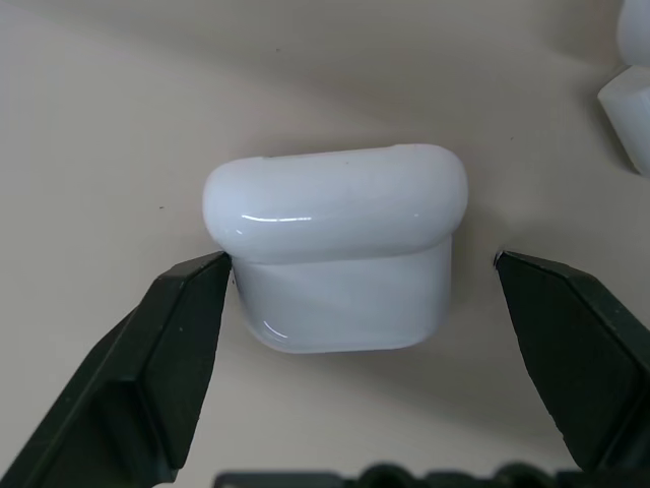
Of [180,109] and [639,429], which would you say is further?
[180,109]

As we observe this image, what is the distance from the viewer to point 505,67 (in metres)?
0.085

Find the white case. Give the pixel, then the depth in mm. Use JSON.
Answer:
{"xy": [335, 259], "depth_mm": 83}

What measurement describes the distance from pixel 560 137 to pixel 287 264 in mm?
67

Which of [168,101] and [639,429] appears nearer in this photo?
[639,429]

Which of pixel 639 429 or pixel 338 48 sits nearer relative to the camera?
pixel 639 429

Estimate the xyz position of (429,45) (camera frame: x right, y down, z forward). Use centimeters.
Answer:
(2.2, -4.3, 8.5)

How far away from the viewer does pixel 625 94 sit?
7.3 cm

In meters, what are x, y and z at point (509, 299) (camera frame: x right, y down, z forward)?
(0.042, 0.012, 0.090)

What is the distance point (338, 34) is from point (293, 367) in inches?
3.13

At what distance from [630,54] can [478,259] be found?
5.0cm

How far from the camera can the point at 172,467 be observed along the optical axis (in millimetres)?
68

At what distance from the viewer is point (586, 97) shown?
86 mm

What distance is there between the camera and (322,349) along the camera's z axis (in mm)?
94

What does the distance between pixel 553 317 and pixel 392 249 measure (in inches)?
1.31

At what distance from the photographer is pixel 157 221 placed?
0.100 metres

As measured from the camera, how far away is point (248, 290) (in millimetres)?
90

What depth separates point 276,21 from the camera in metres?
0.087
